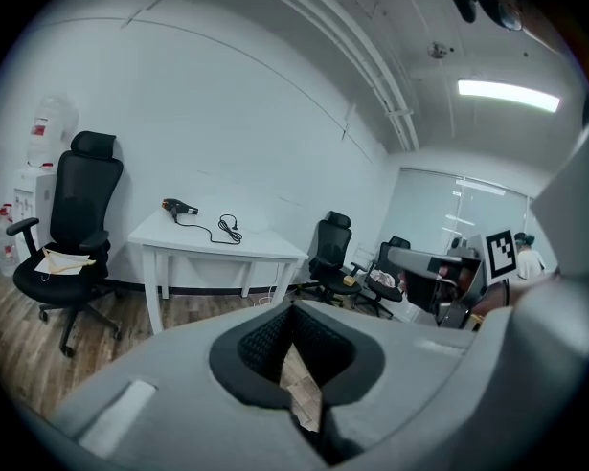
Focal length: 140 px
Question: Is the camera more than 50 centimetres away from the spot at pixel (274, 240)? True or false?
Answer: True.

Question: Depth reading at the spot at pixel (249, 225)? Roughly is fine. Spell it out.
Answer: One hundred twenty-four centimetres.

Question: Where along the depth axis is the spot at pixel (420, 233), counting from the camera? Roughly is fine. Spell it out.
Answer: One hundred ninety-five centimetres.

Question: The spot at pixel (367, 295) is how far from the camera? Roughly is fine. Spell it out.
Answer: Two hundred seventeen centimetres.

Question: Let me check the distance from the spot at pixel (298, 106) to the dryer at (180, 209). Roughly is fine. Spell it out.
Answer: One hundred thirty-eight centimetres.

Question: Distance of the dryer at (180, 209) from the lens? Roughly is fine. Spell it out.
Answer: Seventy-nine centimetres.

Question: How far apart are the spot at pixel (249, 225) and the spot at pixel (274, 240) in real space, point to point? Roughly is fine. Spell it out.
Answer: Thirty-six centimetres.

Question: If I'm looking through this camera, how far away is the spot at pixel (351, 114)? Roughly is fine. Spell it out.
Answer: One hundred forty-eight centimetres.

